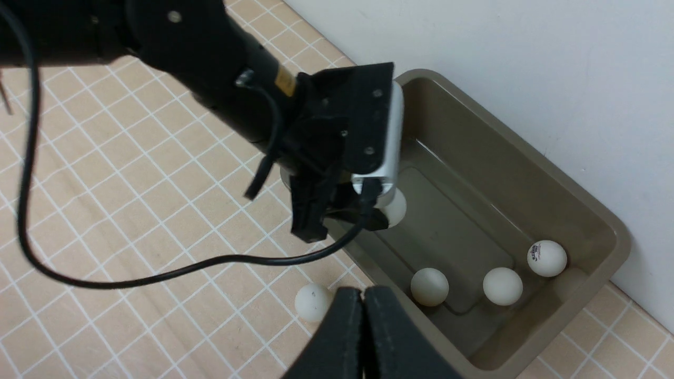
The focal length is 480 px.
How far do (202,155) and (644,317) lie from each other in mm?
545

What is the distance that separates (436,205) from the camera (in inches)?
22.71

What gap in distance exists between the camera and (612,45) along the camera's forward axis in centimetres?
37.7

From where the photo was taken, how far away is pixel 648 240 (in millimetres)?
465

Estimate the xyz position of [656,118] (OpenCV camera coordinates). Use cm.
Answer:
(24.8, -6.4, 38.4)

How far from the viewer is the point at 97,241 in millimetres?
547

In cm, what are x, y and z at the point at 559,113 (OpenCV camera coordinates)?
(20.3, -8.1, 45.8)

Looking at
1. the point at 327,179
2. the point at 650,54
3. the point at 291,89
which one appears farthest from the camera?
the point at 650,54

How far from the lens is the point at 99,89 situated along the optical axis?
2.137 feet

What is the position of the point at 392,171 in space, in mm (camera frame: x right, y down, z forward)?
(28, -17, 296)

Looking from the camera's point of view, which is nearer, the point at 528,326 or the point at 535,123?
the point at 528,326

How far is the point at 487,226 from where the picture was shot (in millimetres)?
564

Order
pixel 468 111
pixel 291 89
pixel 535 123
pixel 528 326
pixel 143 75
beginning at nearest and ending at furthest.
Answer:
pixel 291 89
pixel 528 326
pixel 535 123
pixel 468 111
pixel 143 75

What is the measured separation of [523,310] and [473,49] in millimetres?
279

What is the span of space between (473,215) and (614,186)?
0.156 metres

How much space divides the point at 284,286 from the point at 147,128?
28.5 cm

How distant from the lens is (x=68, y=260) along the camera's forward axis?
534 mm

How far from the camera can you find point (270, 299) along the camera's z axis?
520 millimetres

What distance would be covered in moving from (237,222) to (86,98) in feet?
0.936

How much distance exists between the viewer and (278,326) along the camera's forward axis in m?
0.506

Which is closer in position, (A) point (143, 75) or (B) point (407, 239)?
(B) point (407, 239)

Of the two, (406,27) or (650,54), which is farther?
(406,27)

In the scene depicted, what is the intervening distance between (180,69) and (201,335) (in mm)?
329
